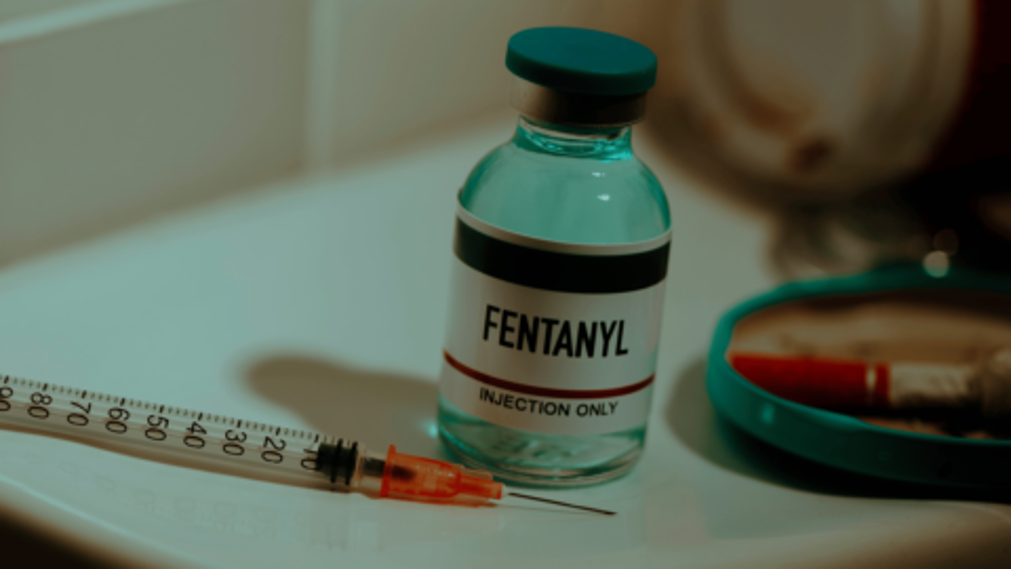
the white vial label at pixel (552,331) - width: 0.03 meters
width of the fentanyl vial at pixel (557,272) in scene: 0.03 meters
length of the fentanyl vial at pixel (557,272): 0.06 meters
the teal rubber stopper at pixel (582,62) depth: 0.22 meters
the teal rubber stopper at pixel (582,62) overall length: 0.02 meters
